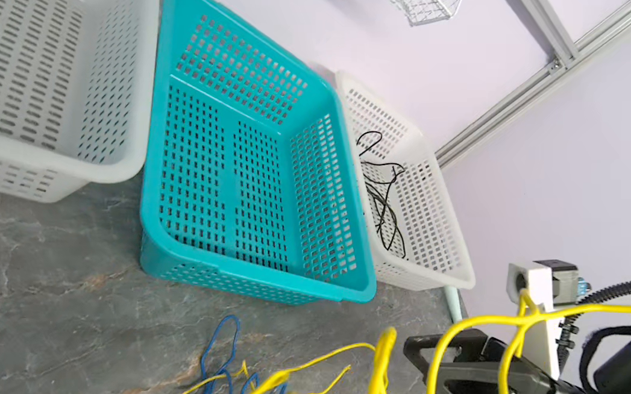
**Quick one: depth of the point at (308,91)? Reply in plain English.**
The depth is 25 in.

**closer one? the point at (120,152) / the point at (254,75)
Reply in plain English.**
That would be the point at (120,152).

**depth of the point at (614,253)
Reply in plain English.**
The camera is 27 in from the point at (614,253).

